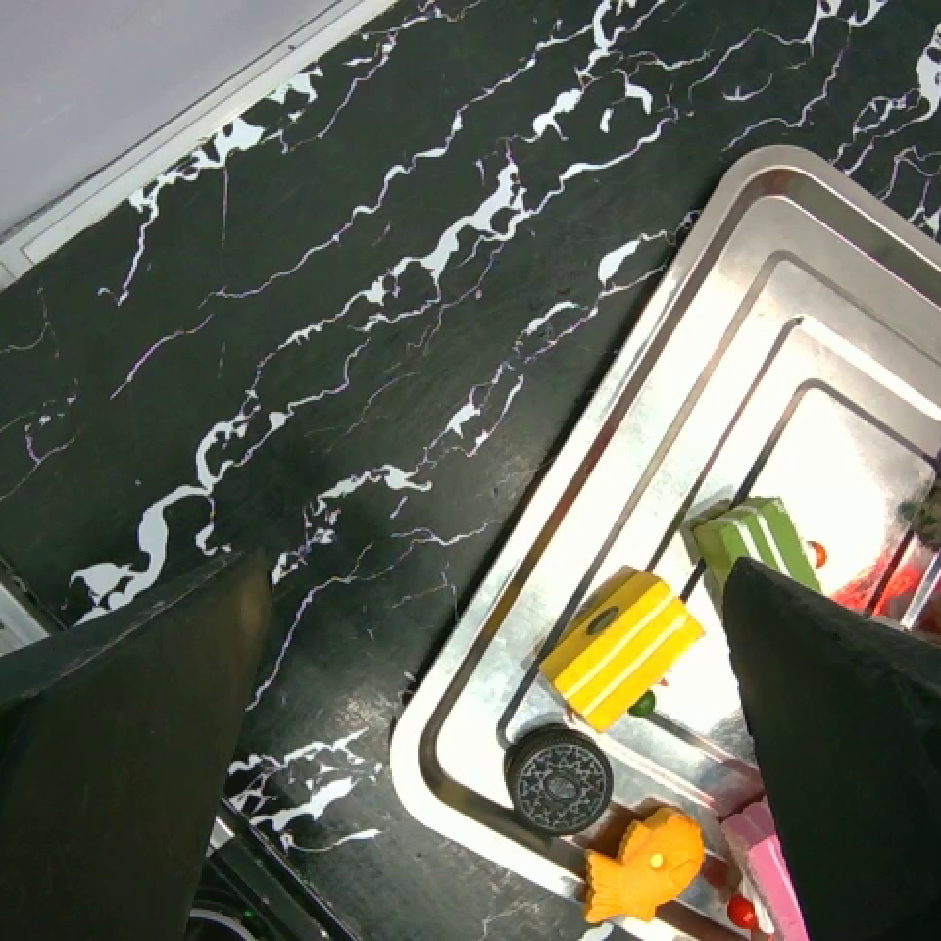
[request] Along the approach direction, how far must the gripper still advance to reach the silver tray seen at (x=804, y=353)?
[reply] Roughly 7.8 in
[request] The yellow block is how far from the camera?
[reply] Roughly 12.6 in
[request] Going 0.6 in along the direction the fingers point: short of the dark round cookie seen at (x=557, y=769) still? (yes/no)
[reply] Yes
